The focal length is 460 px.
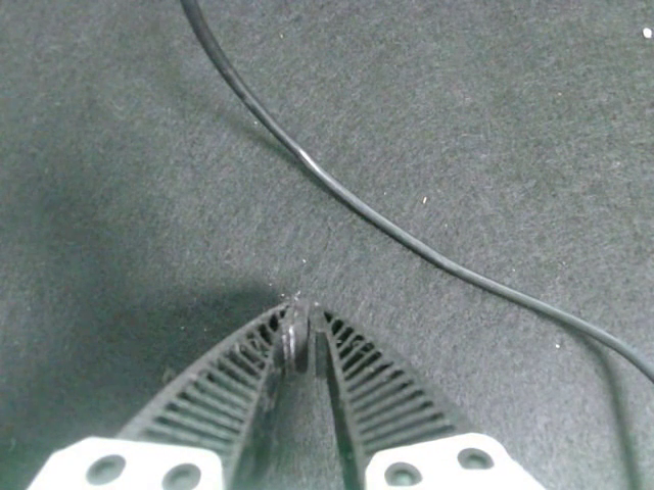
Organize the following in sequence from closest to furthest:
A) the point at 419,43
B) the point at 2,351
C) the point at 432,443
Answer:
1. the point at 432,443
2. the point at 2,351
3. the point at 419,43

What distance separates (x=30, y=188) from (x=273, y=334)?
127 mm

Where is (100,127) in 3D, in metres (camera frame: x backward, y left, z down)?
(-0.181, 0.093, -0.046)

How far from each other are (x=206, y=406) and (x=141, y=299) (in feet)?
0.309

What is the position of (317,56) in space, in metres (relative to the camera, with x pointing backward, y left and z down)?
(-0.187, 0.009, -0.077)

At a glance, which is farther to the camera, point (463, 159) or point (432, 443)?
point (463, 159)

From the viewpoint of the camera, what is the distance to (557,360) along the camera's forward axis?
16.4cm

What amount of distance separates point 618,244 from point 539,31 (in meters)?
0.090

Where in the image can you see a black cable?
[387, 227]

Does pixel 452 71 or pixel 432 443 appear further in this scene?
pixel 452 71

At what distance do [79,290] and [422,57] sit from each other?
160 millimetres

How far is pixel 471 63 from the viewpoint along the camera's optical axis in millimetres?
185

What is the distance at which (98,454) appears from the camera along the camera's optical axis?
7.3cm

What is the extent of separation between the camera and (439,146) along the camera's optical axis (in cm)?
17.9

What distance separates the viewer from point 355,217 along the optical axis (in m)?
0.174

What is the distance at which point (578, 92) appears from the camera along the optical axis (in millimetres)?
181

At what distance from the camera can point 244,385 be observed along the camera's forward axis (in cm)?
9.7

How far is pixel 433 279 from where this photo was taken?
17.0cm
